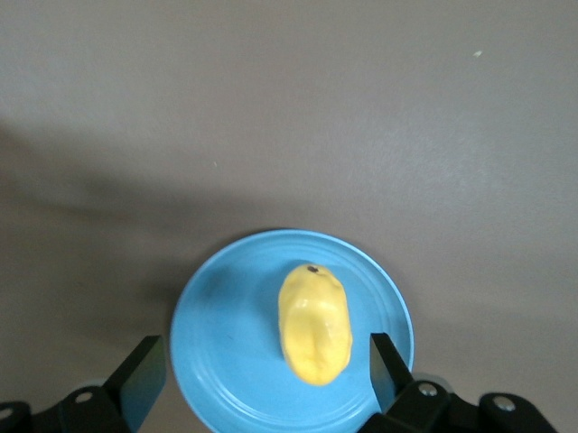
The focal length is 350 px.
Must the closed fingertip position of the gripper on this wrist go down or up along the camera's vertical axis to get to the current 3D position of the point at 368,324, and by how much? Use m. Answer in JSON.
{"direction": "down", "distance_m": 0.028}

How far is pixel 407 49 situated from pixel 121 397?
0.965 ft

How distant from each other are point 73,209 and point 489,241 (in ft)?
1.154

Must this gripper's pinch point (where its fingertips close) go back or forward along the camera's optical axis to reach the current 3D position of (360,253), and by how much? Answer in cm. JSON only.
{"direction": "forward", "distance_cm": 10.4}

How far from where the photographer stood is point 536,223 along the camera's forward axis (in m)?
0.286

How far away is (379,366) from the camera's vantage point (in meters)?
0.133

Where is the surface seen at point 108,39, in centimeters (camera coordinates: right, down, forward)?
(-14.9, -14.6, 28.3)

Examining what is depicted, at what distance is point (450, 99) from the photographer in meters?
0.279

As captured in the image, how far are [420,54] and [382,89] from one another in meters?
0.041

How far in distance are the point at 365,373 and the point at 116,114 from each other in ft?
0.986

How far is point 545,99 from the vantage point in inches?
10.92

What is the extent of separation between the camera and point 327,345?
23.4 cm

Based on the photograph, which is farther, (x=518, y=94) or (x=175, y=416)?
(x=175, y=416)

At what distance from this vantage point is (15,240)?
299 millimetres

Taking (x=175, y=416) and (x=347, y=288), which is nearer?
(x=347, y=288)

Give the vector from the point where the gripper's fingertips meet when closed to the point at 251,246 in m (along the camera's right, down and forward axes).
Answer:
(-0.021, -0.037, 0.115)

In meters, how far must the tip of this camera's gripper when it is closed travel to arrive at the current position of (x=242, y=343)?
0.142

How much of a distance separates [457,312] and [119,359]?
0.296 m

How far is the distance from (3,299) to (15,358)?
55mm

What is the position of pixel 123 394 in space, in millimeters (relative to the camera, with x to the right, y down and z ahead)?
(-55, 58, 114)

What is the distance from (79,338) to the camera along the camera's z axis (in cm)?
30.5

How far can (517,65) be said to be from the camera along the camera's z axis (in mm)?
276

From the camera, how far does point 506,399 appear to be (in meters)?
0.098

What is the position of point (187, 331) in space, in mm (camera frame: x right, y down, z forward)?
(-85, 94, 287)

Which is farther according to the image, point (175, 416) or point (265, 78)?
point (175, 416)
